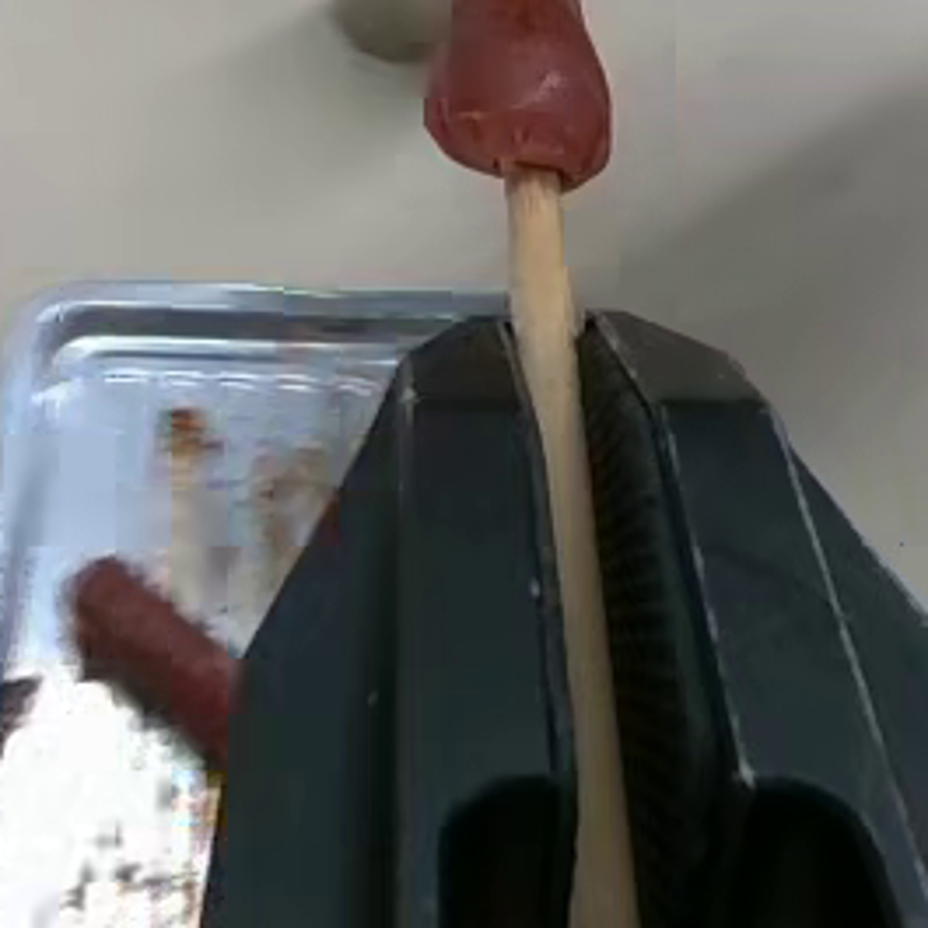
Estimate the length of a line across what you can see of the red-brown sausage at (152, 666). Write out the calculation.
Real span: about 1.7 cm
Opposite edges: (129, 694), (190, 622)
Span in the image = sqrt((190 - 129)^2 + (694 - 622)^2) = 94 px
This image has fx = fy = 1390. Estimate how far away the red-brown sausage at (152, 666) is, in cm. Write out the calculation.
Depth = focal length * real span / span in the image = 1390 * 1.7 / 94 = 25.1 cm
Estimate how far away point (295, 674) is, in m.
0.065
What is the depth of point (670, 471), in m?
0.072
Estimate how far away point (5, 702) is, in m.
0.246
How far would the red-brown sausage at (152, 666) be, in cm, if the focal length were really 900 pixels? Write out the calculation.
Depth = focal length * real span / span in the image = 900 * 1.7 / 94 = 16.3 cm
